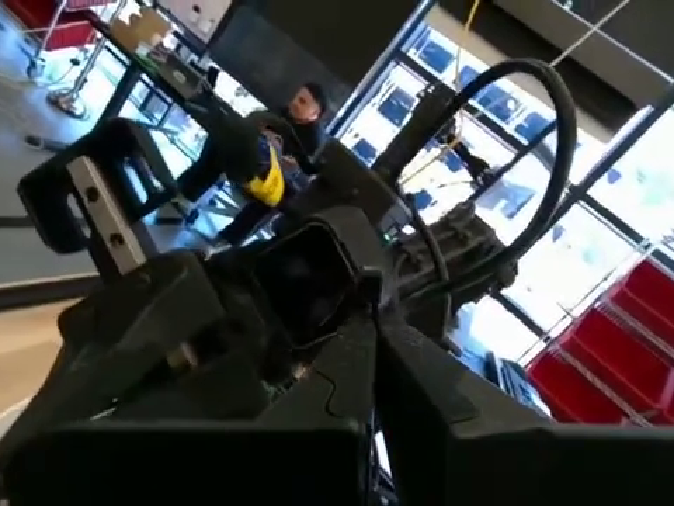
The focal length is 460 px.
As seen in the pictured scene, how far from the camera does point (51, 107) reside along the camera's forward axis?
2.94 meters

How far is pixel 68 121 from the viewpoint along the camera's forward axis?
2945 mm

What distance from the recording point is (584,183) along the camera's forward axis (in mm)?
2967

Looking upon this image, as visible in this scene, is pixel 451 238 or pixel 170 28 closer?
pixel 451 238

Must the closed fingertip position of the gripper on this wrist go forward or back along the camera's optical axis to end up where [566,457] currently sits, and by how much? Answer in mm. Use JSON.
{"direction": "back", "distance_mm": 74}

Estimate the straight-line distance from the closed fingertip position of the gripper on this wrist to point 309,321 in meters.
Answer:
0.09

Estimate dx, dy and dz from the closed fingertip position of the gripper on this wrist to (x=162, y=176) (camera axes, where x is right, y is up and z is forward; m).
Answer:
(-0.082, 0.054, 0.086)

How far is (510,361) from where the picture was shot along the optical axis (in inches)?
56.20

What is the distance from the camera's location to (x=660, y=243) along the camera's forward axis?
263.6 centimetres

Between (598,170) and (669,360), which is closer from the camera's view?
(669,360)

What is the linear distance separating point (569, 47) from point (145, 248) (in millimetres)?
3251

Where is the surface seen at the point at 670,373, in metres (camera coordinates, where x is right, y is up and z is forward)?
(1.718, -0.620, 2.389)

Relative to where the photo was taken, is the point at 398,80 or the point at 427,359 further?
the point at 398,80

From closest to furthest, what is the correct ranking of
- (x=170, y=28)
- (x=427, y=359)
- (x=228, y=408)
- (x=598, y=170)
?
1. (x=427, y=359)
2. (x=228, y=408)
3. (x=170, y=28)
4. (x=598, y=170)

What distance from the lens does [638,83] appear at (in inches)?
108.17

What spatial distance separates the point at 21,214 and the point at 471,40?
9.256 ft

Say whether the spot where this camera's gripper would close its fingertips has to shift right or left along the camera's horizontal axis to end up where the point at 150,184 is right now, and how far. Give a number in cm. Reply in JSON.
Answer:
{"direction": "left", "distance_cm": 8.6}

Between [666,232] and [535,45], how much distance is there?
137.9 cm

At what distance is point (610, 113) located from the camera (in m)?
2.85

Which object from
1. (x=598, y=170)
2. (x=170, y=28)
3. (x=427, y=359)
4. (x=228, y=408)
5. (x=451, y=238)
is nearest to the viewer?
(x=427, y=359)

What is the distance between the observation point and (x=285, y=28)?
3.25m

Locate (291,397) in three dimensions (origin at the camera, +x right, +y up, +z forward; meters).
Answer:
(-0.007, -0.021, 0.065)

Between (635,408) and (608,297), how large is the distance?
23.16 inches

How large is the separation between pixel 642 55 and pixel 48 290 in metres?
3.27

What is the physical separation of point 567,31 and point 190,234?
103.64 inches

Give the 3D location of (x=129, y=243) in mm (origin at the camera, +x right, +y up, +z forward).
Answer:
(-86, 4, 185)

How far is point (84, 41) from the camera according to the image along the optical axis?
3096 mm
